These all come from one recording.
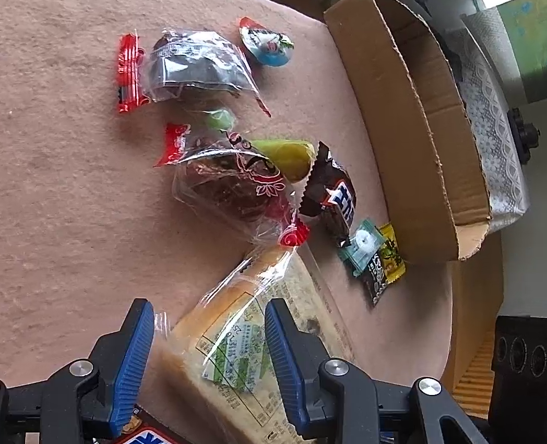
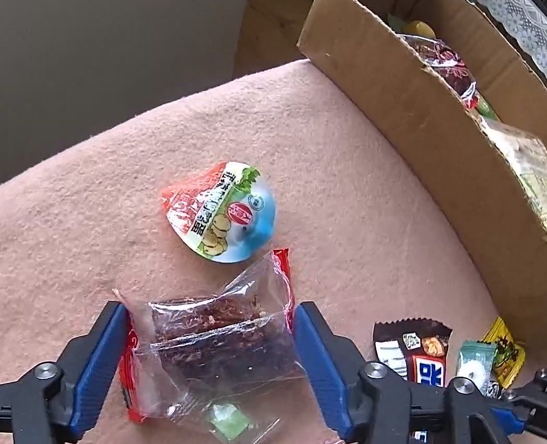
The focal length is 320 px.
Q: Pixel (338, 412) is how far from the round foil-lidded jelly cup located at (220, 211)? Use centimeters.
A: 8.1
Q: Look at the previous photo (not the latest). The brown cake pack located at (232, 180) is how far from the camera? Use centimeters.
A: 13.9
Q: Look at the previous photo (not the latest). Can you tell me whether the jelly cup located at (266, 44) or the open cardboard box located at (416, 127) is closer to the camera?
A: jelly cup
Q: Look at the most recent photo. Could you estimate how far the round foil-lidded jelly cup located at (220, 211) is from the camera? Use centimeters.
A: 12.0
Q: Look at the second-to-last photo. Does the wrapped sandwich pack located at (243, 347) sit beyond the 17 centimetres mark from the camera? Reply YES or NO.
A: NO.
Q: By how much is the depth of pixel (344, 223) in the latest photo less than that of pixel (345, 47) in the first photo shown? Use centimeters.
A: 11.1
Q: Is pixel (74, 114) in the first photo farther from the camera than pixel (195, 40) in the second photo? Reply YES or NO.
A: NO.
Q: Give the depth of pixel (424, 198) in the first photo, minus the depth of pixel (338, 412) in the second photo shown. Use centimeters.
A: 16.8
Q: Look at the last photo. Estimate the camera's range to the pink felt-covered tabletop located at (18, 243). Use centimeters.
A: 10.7
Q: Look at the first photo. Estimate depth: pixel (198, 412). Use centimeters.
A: 12.8
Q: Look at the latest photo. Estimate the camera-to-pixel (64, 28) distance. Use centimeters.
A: 39.2
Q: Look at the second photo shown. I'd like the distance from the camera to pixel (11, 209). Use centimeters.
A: 11.1
